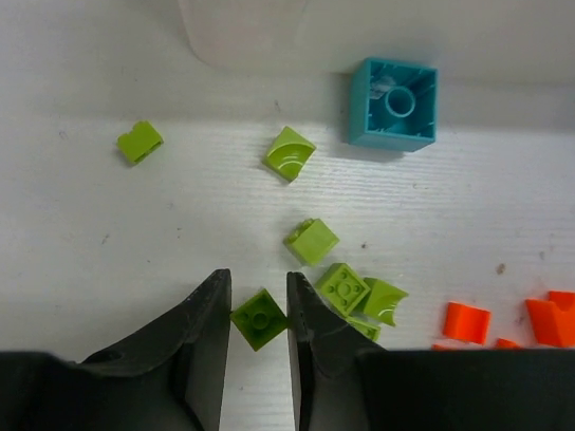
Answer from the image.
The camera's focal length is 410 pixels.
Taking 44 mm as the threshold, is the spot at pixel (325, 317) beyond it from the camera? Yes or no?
Yes
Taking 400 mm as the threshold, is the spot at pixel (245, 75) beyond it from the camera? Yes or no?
No
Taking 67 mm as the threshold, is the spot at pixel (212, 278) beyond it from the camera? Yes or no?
Yes
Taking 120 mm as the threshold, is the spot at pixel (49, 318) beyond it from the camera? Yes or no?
Yes
